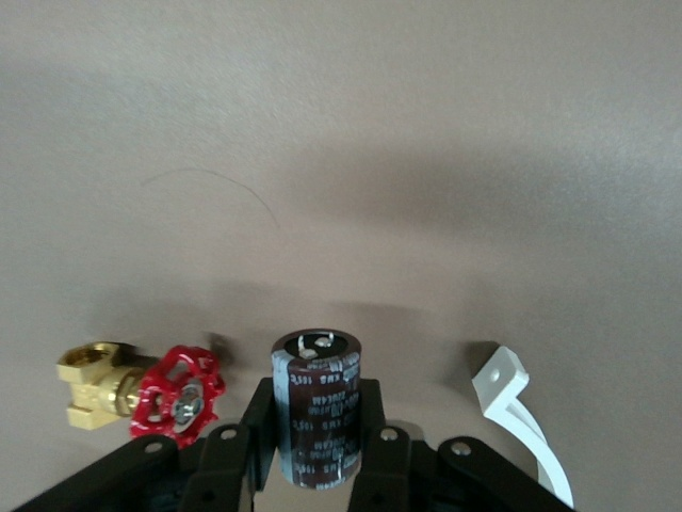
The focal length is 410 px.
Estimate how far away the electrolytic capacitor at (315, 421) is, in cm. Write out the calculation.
Actual size: about 5.2 cm
Opposite edges: (315, 329), (315, 489)
Apparent size = 489 - 329 = 160 px
Distance from the camera = focal length * actual size / apparent size = 410 * 5.2 / 160 = 13.3 cm
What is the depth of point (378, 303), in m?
0.195
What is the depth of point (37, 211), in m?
0.192
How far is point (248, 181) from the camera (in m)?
0.183
